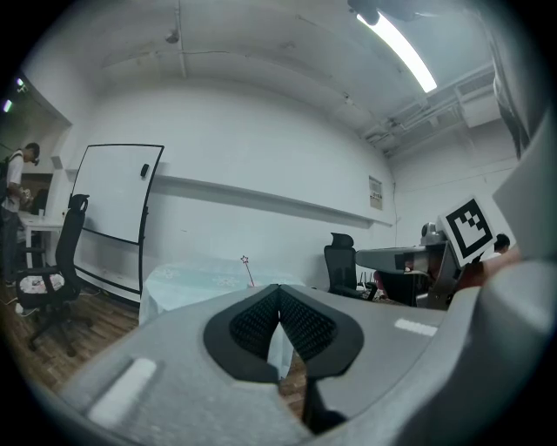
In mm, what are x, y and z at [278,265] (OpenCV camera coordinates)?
(5, 504, 1457)

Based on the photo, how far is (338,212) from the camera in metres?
1.719

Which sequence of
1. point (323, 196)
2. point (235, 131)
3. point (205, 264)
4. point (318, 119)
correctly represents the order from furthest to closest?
point (318, 119)
point (323, 196)
point (235, 131)
point (205, 264)

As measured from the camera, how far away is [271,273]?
3.439 feet

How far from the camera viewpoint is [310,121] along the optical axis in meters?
1.617

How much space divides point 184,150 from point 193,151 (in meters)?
0.096

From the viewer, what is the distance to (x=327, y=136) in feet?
5.563

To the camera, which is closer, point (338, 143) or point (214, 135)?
point (214, 135)

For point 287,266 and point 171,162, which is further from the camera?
point 287,266

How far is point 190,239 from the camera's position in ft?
3.872

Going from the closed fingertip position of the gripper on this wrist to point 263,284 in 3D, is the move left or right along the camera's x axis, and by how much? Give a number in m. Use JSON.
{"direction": "left", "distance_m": 0.104}

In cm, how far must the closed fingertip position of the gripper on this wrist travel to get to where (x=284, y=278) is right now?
91.8

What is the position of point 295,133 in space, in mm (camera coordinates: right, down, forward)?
(219, -1133, 1507)

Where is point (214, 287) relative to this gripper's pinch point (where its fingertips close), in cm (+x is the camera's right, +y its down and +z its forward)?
(-35.1, 30.4, 51.0)

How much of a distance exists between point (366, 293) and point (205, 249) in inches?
82.72

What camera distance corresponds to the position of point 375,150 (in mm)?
2149

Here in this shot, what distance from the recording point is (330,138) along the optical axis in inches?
67.39

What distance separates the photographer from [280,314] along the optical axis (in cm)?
9.9

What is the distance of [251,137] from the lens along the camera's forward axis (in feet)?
4.294

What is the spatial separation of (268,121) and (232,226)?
52.67 inches

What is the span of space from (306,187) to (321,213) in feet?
1.445

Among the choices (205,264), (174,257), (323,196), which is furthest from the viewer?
(323,196)

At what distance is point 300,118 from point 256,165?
105.1cm

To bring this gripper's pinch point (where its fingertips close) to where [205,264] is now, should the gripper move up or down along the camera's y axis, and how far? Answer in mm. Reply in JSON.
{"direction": "down", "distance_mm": 307}

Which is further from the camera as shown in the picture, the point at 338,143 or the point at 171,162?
the point at 338,143

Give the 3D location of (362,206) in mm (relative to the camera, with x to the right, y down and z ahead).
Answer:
(1279, -220, 1798)

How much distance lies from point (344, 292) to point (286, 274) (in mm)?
494
